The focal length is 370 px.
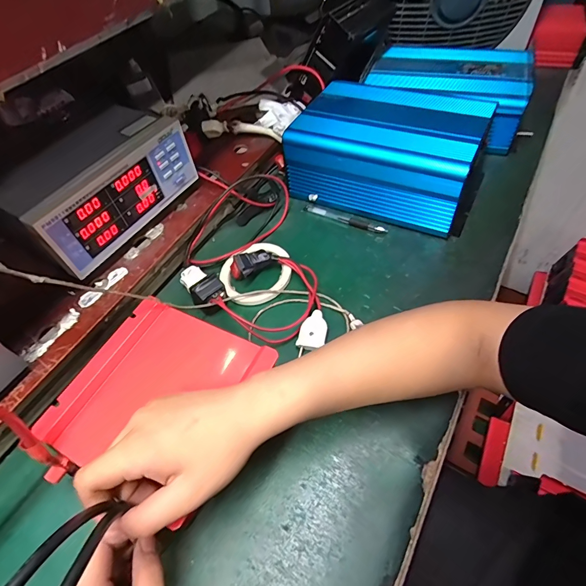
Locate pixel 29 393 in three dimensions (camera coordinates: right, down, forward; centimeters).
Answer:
(-26.6, 10.2, 36.9)

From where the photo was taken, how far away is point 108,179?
0.40 meters

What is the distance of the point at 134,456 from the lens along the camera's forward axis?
24.8 centimetres

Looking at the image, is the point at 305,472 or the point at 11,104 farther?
the point at 11,104

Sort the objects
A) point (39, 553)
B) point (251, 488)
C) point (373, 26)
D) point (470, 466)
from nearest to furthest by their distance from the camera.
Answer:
point (39, 553) < point (251, 488) < point (373, 26) < point (470, 466)

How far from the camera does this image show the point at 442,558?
19.68 inches

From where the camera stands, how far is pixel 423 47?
662mm

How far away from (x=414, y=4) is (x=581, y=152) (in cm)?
45.4

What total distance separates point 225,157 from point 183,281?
0.764 ft

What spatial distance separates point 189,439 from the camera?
0.26m

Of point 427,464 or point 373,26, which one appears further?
point 373,26

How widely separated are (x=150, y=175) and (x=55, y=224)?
0.409 ft

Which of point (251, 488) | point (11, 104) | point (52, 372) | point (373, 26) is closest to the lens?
point (251, 488)

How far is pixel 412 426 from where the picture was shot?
370 mm

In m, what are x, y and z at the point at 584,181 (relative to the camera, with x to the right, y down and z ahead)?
(0.664, -0.254, 0.834)

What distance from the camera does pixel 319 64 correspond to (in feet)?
1.85

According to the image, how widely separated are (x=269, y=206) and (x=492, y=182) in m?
0.34

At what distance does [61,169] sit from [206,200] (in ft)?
0.58

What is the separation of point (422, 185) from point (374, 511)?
0.37m

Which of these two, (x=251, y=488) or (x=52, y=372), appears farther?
(x=52, y=372)

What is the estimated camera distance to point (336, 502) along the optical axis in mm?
336

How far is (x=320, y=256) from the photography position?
1.661ft

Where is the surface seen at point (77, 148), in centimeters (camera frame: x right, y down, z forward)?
(-27.5, -18.4, 46.6)
